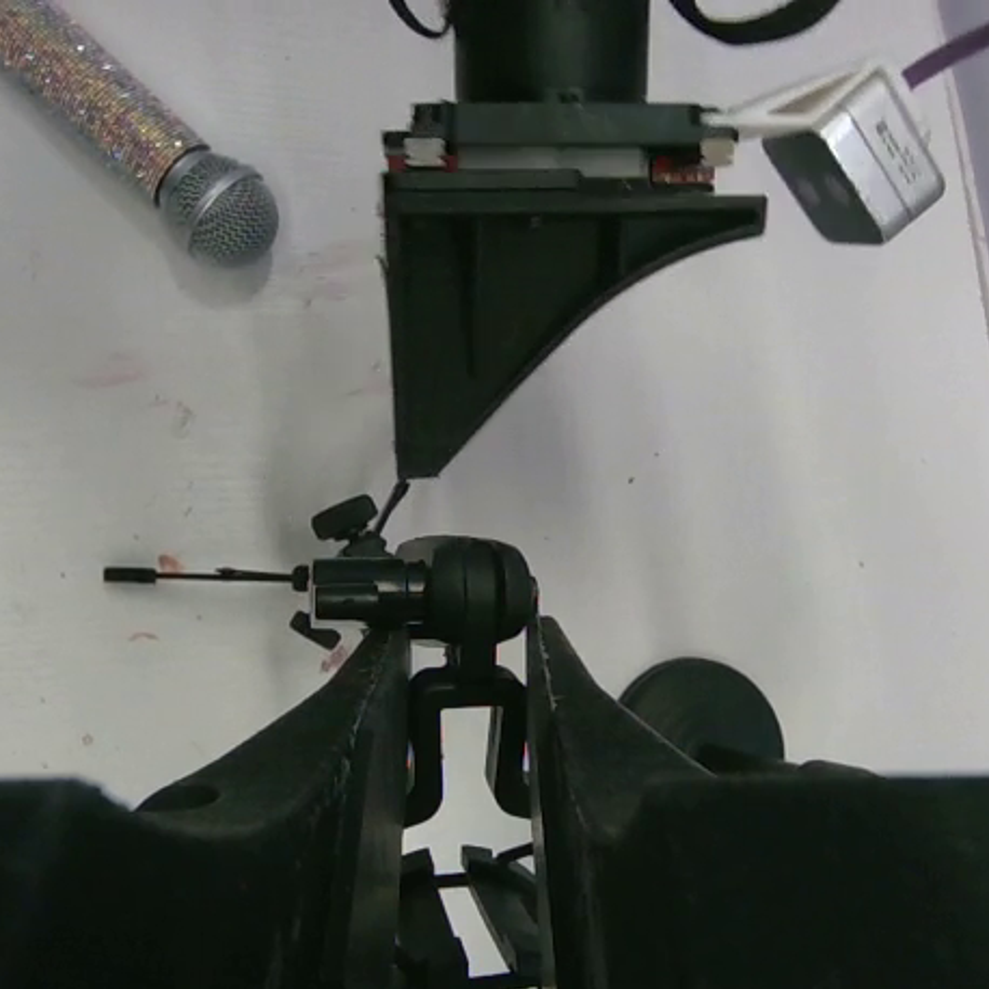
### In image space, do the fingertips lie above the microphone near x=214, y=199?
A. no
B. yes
A. no

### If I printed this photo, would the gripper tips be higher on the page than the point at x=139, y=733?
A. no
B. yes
B. yes

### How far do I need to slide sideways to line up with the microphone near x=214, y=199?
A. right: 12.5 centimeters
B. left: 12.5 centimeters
B. left: 12.5 centimeters

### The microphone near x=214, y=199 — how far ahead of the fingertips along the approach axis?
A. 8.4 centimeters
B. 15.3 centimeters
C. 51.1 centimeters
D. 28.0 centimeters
D. 28.0 centimeters

